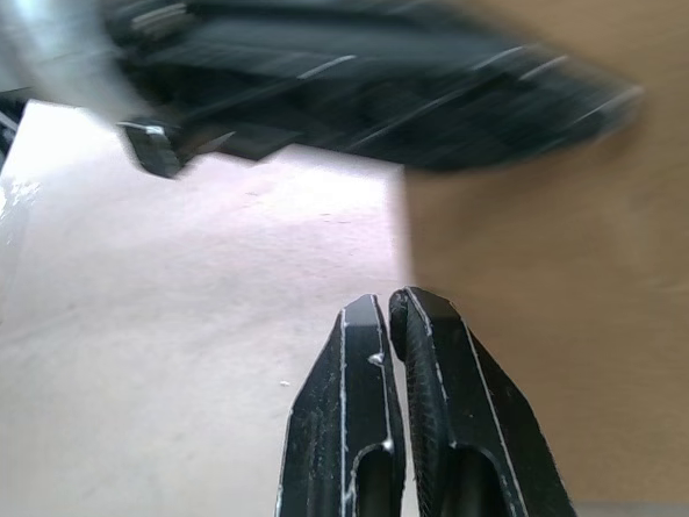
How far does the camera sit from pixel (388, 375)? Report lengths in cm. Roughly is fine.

~7 cm

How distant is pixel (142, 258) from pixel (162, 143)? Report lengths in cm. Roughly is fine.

~16 cm

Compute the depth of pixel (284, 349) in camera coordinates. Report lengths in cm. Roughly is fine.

~19 cm

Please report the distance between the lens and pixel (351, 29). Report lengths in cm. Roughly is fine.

~8 cm

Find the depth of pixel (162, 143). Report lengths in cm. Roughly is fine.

~10 cm

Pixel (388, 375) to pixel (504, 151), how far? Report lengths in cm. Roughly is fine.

~5 cm

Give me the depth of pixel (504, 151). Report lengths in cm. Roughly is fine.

~8 cm

